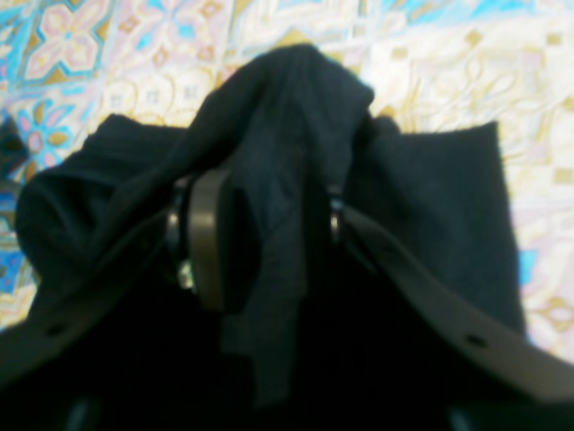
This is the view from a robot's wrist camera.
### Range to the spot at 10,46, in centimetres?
Its depth is about 24.6 centimetres.

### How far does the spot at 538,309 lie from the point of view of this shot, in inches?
It's 5.4 inches away.

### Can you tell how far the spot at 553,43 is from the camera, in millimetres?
Roughly 158 millimetres.

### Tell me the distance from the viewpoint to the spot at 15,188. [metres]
The camera is 0.212 metres from the spot at 15,188.

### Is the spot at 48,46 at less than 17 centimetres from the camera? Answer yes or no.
No

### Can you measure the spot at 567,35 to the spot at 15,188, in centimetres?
Roughly 32.7 centimetres in a straight line.

